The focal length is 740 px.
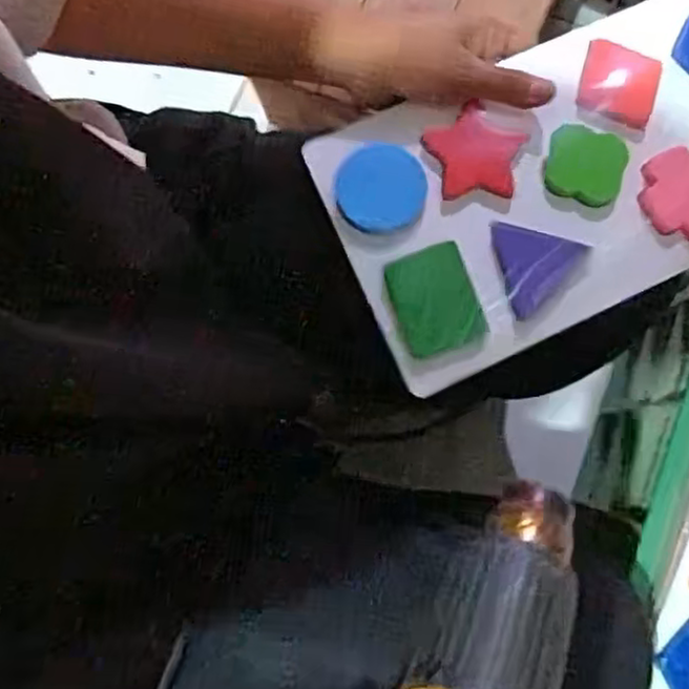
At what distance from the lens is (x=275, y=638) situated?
1.442ft

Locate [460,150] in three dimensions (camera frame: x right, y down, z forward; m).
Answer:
(0.069, -0.115, 0.419)

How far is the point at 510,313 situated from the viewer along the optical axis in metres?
0.418

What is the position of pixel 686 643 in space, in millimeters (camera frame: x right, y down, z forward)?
(230, 195, 507)

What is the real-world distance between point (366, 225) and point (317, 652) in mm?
238

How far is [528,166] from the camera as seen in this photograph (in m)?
0.419

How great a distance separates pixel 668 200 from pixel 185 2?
0.293 meters

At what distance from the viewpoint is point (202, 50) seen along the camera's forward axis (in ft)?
1.324

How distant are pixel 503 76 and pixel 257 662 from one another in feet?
1.156

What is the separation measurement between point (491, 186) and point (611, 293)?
3.66 inches

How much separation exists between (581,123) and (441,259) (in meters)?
0.121

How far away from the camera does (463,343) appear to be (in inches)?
16.33

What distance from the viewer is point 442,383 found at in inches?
16.34

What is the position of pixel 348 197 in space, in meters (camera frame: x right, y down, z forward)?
(0.004, -0.087, 0.425)

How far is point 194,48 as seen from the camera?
0.402 m

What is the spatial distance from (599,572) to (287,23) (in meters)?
0.431

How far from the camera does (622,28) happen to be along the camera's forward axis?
0.421 meters

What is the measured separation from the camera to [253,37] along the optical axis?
0.396 meters
